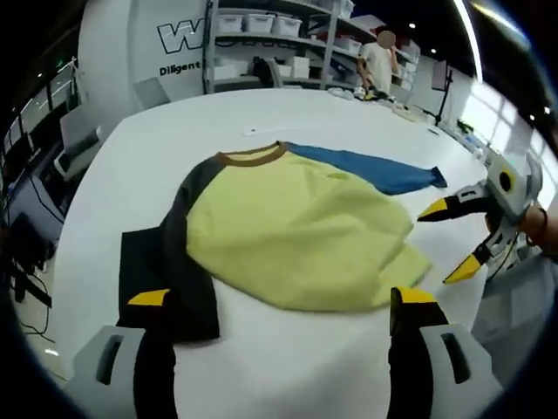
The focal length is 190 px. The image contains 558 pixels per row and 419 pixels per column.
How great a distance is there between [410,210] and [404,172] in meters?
0.135

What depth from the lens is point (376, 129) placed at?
1.849 feet

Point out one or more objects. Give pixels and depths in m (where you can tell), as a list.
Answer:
- shelving [279,44]
- white table [157,166]: 0.295 m

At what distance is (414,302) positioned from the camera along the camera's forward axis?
0.068 m

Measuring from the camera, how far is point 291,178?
0.949ft

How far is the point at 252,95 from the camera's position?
2.373 feet

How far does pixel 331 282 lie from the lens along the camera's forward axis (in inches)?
6.04

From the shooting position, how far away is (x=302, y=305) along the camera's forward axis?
0.153 m

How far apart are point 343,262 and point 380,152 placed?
15.07 inches

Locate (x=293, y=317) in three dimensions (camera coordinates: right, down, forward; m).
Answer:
(0.009, 0.101, 0.152)

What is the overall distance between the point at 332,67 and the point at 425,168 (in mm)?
3319

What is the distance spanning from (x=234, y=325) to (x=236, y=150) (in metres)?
0.306

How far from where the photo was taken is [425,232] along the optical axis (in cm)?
24.1

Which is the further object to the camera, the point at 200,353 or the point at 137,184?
the point at 137,184

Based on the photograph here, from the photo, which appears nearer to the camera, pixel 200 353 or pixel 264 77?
pixel 200 353

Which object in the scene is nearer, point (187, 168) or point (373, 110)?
point (187, 168)

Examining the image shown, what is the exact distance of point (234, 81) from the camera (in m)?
1.587

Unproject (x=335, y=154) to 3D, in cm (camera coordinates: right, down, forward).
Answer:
(10.9, -11.7, 36.8)
